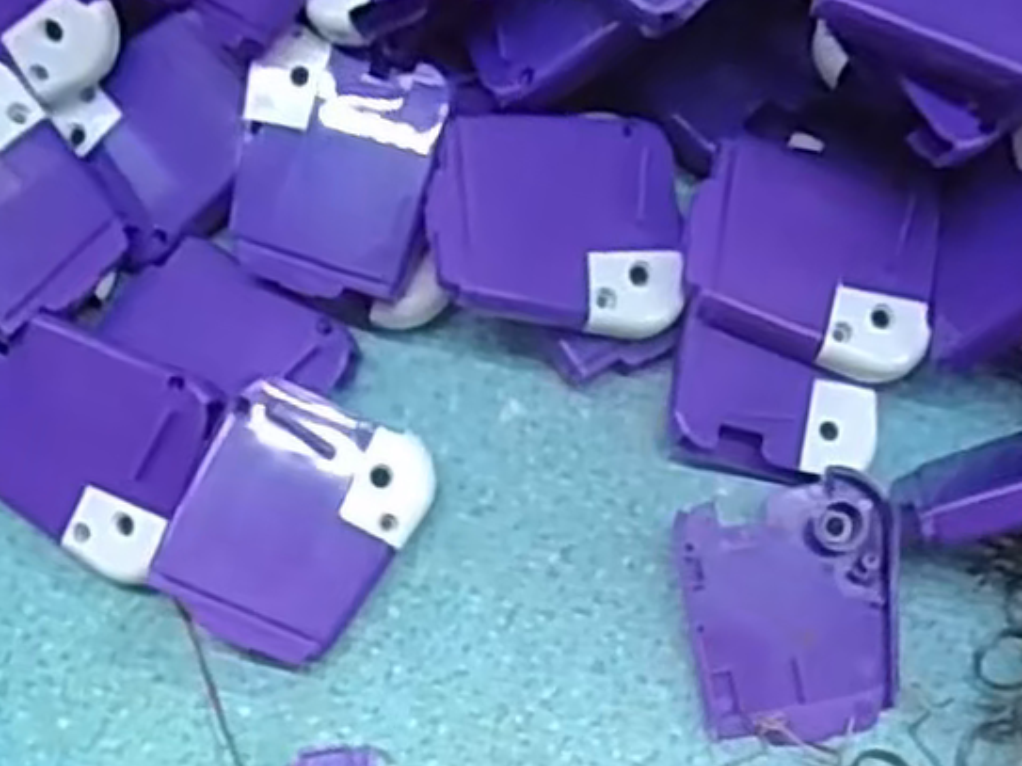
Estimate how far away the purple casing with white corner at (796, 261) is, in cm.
31.2
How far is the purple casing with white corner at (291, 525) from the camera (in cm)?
30.9
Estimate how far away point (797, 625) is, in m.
0.305
